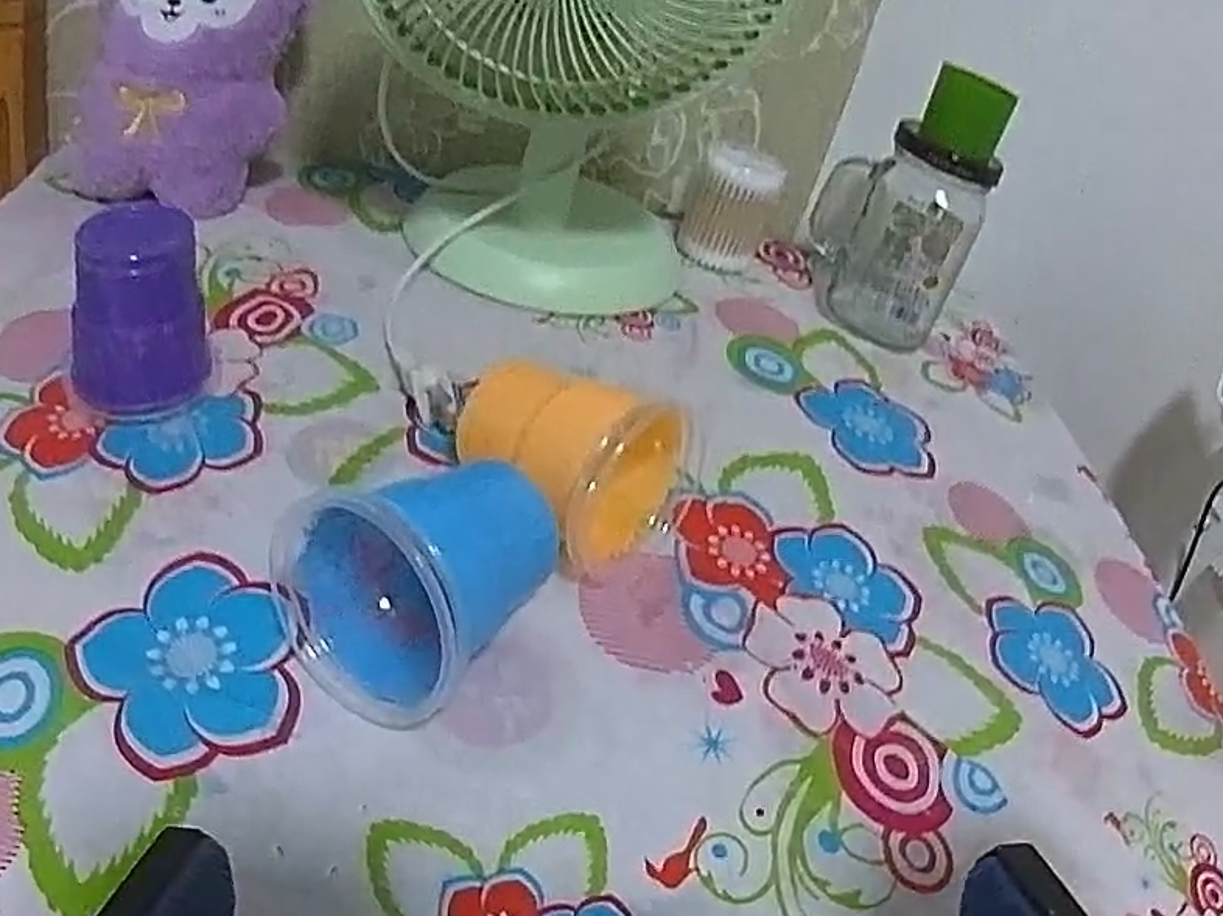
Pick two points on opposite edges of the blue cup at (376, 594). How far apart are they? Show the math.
Real span ~ 9.4 cm
Edge pixels: (312, 673), (486, 462)
Span in pixels = sqrt((486 - 312)**2 + (673 - 462)**2) = 273 px
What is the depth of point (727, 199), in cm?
58.1
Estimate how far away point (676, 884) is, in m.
0.293
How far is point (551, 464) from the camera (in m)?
0.349
